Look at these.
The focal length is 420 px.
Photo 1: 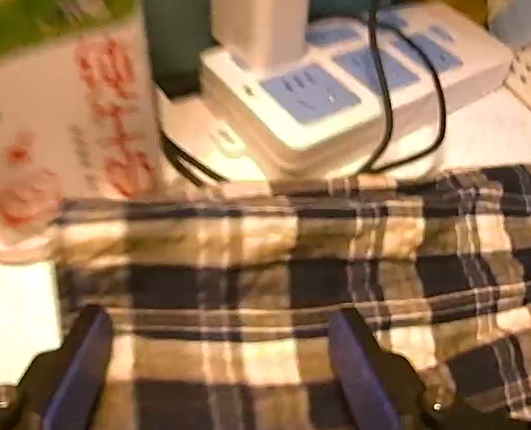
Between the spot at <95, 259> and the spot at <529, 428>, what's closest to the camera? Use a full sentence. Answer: Between the spot at <95, 259> and the spot at <529, 428>, the lens is nearest to the spot at <529, 428>.
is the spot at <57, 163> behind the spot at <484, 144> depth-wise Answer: no
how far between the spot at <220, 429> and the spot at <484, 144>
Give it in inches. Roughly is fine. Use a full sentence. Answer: Measured point to point, the spot at <220, 429> and the spot at <484, 144> are 7 inches apart.
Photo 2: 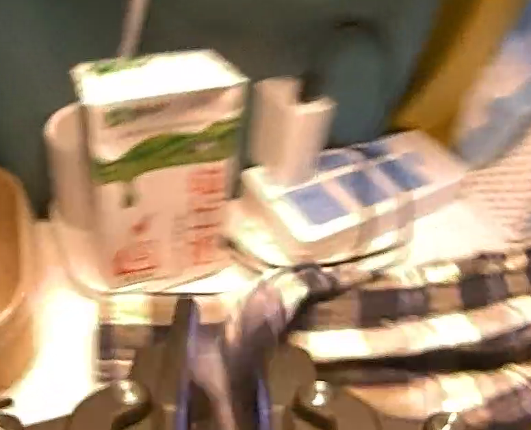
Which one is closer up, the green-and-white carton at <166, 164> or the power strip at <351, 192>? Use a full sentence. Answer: Depth-wise, of the green-and-white carton at <166, 164> and the power strip at <351, 192>, the nearer is the green-and-white carton.
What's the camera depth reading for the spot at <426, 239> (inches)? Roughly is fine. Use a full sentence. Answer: Seen from the camera, the spot at <426, 239> lies at a depth of 12 inches.
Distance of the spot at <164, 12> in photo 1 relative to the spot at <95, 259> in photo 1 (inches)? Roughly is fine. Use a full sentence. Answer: Measured in 3D, the distance from the spot at <95, 259> in photo 1 to the spot at <164, 12> in photo 1 is 5 inches.
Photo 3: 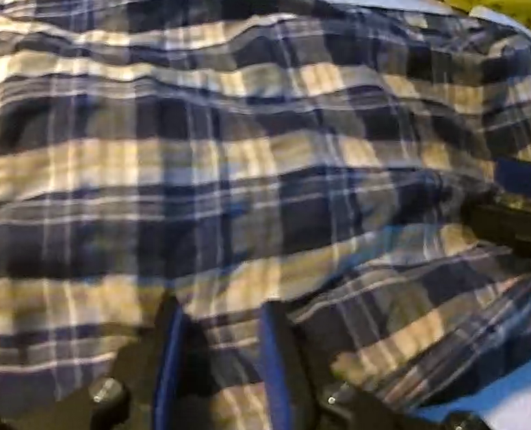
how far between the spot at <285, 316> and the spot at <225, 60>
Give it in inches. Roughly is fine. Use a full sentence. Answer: As the crow flies, the spot at <285, 316> to the spot at <225, 60> is 5 inches.
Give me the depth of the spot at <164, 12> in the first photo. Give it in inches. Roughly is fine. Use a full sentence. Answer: The depth of the spot at <164, 12> in the first photo is 7 inches.
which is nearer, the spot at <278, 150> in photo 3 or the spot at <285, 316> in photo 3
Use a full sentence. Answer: Of the spot at <278, 150> in photo 3 and the spot at <285, 316> in photo 3, the shallower in depth is the spot at <285, 316> in photo 3.
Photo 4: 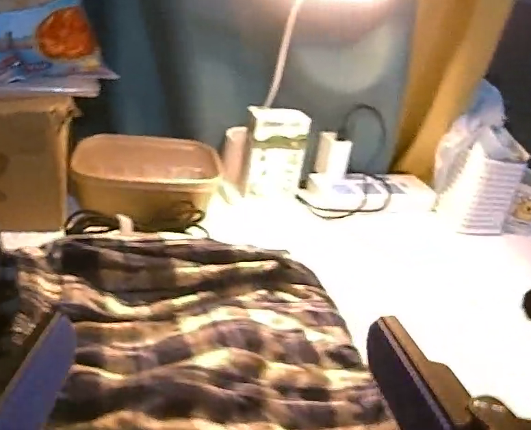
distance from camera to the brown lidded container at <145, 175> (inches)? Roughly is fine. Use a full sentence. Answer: The brown lidded container at <145, 175> appears at a camera distance of 17 inches.
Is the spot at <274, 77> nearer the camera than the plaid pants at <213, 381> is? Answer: no
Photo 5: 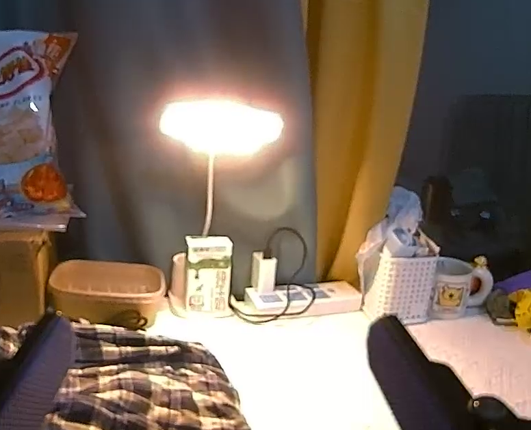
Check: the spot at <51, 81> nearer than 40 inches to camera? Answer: yes
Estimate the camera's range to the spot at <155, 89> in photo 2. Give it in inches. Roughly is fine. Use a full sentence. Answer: Measured from the camera, the spot at <155, 89> in photo 2 is 6 inches away.
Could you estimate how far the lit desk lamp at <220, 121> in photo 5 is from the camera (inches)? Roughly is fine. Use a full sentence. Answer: The depth of the lit desk lamp at <220, 121> in photo 5 is 20 inches.
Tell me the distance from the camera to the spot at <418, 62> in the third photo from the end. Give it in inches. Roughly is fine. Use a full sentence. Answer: The estimated depth of the spot at <418, 62> in the third photo from the end from the camera is 8 inches.
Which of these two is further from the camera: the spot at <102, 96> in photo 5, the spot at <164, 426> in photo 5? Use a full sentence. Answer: Seen from the camera, of the spot at <102, 96> in photo 5 and the spot at <164, 426> in photo 5 the further one is the spot at <102, 96> in photo 5.
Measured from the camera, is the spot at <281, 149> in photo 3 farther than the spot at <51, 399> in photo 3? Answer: yes
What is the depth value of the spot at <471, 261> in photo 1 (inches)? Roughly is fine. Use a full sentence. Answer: From where the picture was taken, the spot at <471, 261> in photo 1 is about 6 inches away.
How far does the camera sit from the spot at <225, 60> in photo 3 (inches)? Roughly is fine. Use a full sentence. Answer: From the lens, the spot at <225, 60> in photo 3 is about 7 inches away.
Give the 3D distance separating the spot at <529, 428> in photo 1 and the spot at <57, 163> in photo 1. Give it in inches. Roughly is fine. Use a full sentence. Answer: Taking depth into account, the spot at <529, 428> in photo 1 and the spot at <57, 163> in photo 1 are 6 inches apart.
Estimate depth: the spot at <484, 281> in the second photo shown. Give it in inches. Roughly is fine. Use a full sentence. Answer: The spot at <484, 281> in the second photo shown lies at roughly 10 inches from the camera.
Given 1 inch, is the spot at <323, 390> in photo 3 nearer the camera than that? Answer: no
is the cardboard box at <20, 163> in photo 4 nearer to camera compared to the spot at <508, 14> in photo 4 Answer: yes
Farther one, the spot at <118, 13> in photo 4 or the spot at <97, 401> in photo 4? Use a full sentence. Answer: Seen from the camera, of the spot at <118, 13> in photo 4 and the spot at <97, 401> in photo 4 the further one is the spot at <118, 13> in photo 4.
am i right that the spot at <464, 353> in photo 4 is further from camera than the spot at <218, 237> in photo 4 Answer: no
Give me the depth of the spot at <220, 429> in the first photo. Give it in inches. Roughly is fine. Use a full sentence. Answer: From the lens, the spot at <220, 429> in the first photo is about 4 inches away.
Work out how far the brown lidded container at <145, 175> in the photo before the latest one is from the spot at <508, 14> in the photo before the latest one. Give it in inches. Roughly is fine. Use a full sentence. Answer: Taking depth into account, the brown lidded container at <145, 175> in the photo before the latest one and the spot at <508, 14> in the photo before the latest one are 20 inches apart.
